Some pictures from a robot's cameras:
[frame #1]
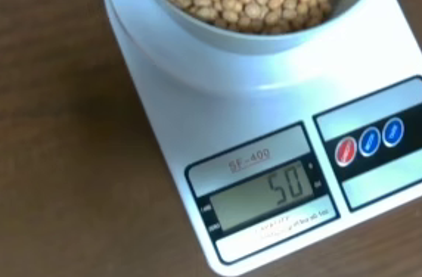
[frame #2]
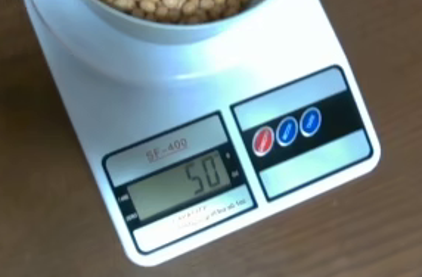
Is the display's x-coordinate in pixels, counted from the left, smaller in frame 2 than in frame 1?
Yes.

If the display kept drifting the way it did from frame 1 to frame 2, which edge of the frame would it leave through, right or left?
Left.

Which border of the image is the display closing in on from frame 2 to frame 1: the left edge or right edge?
Right edge.

